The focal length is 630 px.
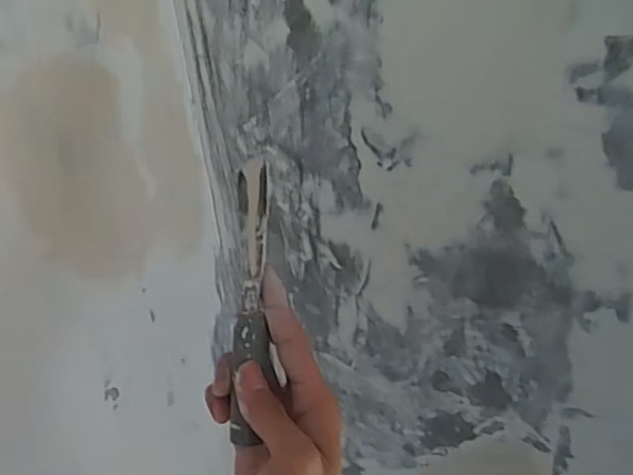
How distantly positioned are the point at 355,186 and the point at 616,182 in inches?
6.82

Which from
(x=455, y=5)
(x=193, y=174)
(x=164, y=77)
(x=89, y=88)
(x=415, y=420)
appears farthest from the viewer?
(x=415, y=420)

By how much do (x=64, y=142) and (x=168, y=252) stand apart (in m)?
0.14

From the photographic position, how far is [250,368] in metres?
0.35

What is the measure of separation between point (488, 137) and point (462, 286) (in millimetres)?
124

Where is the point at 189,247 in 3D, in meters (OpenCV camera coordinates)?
(-0.105, 0.008, 0.517)

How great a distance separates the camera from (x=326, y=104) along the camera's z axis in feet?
1.41

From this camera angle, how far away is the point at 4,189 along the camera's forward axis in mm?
354

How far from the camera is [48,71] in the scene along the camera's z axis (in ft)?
1.18

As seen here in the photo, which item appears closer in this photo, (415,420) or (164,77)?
(164,77)

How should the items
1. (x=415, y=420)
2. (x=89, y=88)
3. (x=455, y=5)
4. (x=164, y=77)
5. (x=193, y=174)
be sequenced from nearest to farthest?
(x=455, y=5), (x=89, y=88), (x=164, y=77), (x=193, y=174), (x=415, y=420)

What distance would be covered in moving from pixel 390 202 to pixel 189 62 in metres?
0.18

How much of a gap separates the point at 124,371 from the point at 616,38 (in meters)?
0.40

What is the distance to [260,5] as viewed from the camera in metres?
0.41

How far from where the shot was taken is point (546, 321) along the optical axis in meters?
0.45

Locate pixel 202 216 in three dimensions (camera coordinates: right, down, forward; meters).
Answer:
(-0.095, -0.018, 0.522)

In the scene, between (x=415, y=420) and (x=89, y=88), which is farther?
(x=415, y=420)

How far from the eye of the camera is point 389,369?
55.9cm

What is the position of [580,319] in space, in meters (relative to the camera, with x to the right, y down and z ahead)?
(0.184, 0.057, 0.435)

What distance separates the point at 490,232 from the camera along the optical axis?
1.406 ft

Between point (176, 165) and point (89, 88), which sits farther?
point (176, 165)

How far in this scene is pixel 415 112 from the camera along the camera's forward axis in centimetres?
40.2

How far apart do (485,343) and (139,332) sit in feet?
0.90
